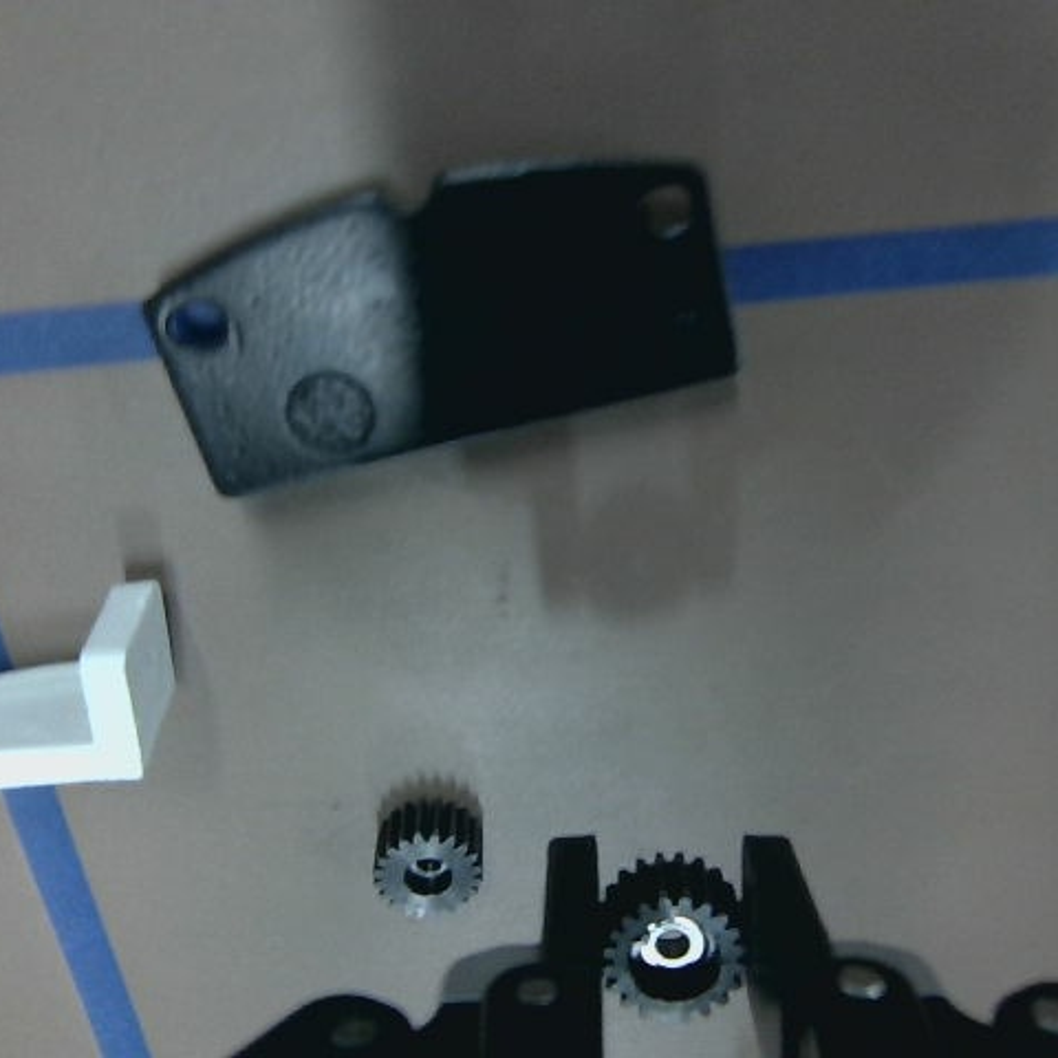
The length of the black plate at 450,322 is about 87 millimeters.
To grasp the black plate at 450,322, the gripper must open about 37 millimeters.
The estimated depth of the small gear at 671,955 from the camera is 156 millimeters.
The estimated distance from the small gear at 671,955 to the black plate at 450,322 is 103 millimeters.
